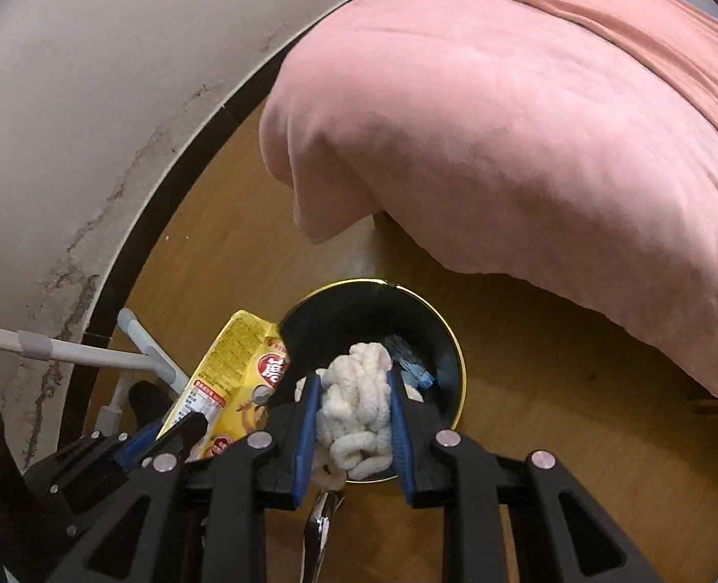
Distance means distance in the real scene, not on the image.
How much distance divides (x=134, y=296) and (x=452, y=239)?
891 millimetres

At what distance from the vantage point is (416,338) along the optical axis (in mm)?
450

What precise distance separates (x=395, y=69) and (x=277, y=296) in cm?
52.8

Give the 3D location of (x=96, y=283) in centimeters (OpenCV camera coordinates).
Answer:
(-74.6, -3.4, 66.4)

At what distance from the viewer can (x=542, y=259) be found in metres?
0.268

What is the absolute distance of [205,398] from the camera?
0.156m

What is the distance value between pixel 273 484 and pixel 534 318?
0.596 meters

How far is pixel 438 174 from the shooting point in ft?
0.762

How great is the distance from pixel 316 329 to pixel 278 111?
0.293m

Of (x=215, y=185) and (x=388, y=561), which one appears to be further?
(x=215, y=185)

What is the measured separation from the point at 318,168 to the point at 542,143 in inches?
8.20

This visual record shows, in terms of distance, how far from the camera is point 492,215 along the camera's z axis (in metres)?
0.243

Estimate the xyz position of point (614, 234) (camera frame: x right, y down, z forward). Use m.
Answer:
(0.196, -0.047, 0.179)

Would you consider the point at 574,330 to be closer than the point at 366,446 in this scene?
No

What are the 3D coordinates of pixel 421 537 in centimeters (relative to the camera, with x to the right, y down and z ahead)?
(12.6, 48.0, 46.6)

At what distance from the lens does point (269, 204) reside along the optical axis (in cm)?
73.0

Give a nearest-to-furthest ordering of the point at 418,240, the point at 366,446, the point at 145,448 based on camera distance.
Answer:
the point at 366,446
the point at 145,448
the point at 418,240

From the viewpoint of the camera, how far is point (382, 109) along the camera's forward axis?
0.218 m

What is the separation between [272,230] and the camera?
707 millimetres

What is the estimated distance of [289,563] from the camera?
487 mm

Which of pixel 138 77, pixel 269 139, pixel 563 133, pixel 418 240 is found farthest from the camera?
pixel 138 77

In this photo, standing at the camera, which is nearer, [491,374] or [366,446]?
[366,446]

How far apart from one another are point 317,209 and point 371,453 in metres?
0.320
